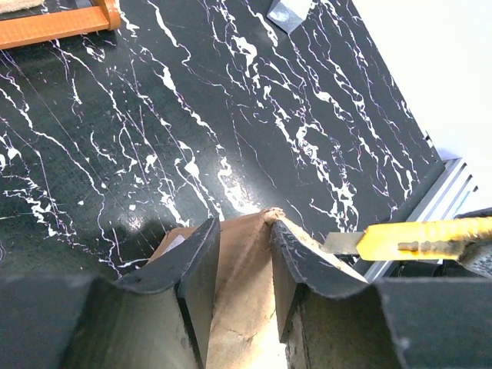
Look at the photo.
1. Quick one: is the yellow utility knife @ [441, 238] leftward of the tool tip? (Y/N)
N
